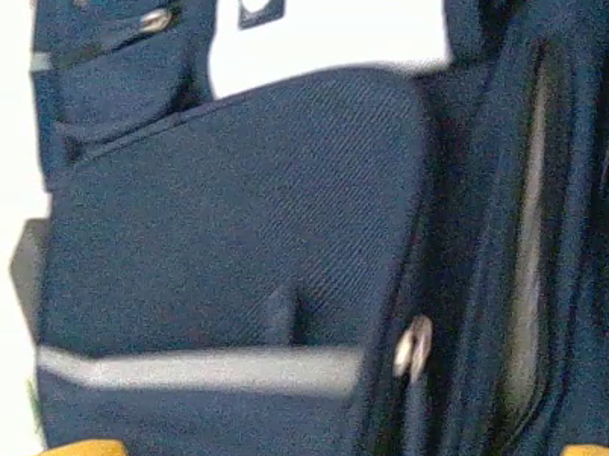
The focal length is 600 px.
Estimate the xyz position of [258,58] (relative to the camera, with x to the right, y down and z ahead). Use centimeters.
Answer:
(-1.8, -6.5, 23.3)

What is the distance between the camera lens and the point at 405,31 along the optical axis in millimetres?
182

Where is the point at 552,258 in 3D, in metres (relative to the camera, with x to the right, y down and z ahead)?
(0.064, 0.008, 0.149)

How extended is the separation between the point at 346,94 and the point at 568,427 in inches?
4.56

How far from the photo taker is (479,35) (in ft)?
0.536

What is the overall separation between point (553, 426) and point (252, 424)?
8.3 centimetres

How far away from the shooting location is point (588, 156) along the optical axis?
14.7cm

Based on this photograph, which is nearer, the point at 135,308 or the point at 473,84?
the point at 473,84

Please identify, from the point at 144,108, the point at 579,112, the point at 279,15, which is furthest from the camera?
the point at 144,108

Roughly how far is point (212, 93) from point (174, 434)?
0.457ft

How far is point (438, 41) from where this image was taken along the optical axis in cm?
17.3

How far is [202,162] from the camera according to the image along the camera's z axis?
9.31 inches

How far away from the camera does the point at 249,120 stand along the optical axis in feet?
0.721

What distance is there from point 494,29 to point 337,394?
10.8cm

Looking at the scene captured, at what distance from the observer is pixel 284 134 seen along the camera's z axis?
8.07 inches

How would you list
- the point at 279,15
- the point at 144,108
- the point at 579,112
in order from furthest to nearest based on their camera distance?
the point at 144,108
the point at 279,15
the point at 579,112

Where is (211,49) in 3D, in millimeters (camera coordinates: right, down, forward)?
(-39, -76, 259)

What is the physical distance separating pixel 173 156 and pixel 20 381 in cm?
40.6

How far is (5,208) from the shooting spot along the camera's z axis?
1.885 feet

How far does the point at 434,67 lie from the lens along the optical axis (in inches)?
6.84

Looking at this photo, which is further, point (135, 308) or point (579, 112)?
point (135, 308)

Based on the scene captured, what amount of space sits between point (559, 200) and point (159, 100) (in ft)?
0.626

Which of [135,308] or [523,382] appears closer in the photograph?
[523,382]
